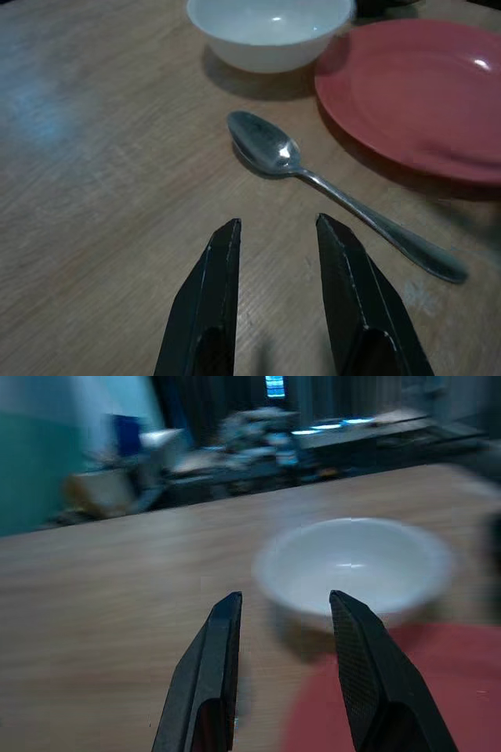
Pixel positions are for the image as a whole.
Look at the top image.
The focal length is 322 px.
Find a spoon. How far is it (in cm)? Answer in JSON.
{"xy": [262, 145], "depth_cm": 24.5}
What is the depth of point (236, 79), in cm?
31.9
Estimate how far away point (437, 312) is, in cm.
18.1
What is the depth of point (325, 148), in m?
0.26
